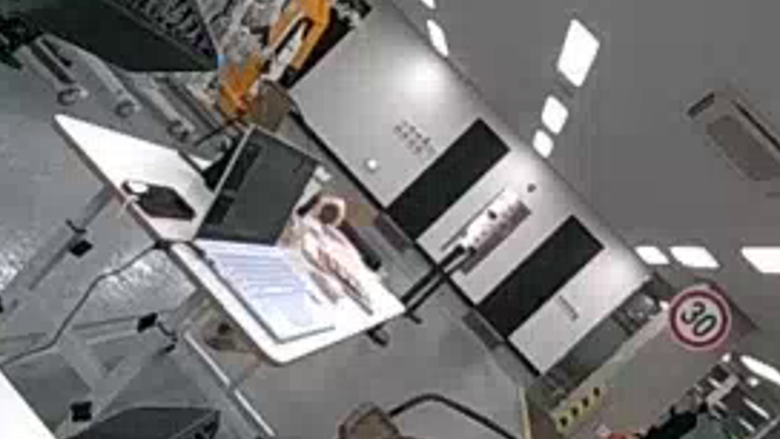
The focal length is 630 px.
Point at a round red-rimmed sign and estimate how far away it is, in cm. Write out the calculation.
Location: (701, 314)
Edge pixels: (676, 295), (725, 344)
Span in pixels = sqrt((725 - 676)^2 + (344 - 295)^2) = 69 px
Real span: about 50.6 cm
Distance = focal length * real span / span in pixels = 630 * 50.6 / 69 = 462.0 cm
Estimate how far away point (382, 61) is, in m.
9.177
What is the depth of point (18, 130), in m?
2.545
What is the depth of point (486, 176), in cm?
939.0
